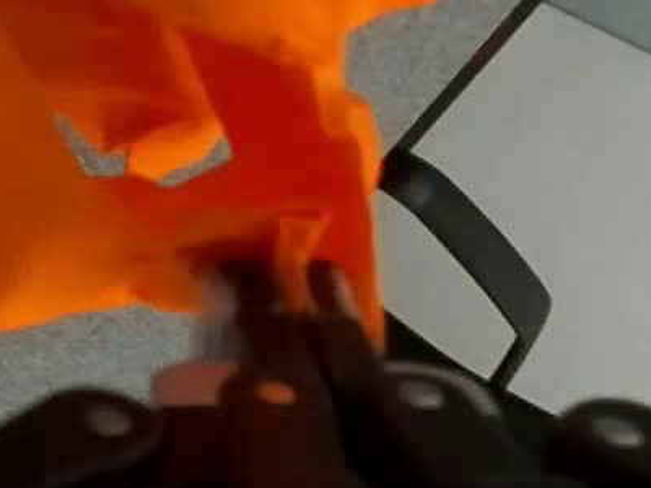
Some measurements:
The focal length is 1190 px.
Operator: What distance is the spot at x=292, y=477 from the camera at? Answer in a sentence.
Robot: The spot at x=292, y=477 appears at a camera distance of 10.7 centimeters.
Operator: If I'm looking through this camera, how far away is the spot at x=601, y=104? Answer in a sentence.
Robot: The depth of the spot at x=601, y=104 is 201.8 centimeters.
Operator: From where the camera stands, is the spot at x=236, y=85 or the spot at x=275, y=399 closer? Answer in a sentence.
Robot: Of the spot at x=236, y=85 and the spot at x=275, y=399, the shallower in depth is the spot at x=275, y=399.
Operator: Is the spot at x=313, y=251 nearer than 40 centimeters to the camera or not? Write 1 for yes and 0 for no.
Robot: 1
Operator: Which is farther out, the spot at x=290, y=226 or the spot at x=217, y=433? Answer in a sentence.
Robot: Ranking the spot at x=290, y=226 and the spot at x=217, y=433 by depth, the farther comes out as the spot at x=290, y=226.
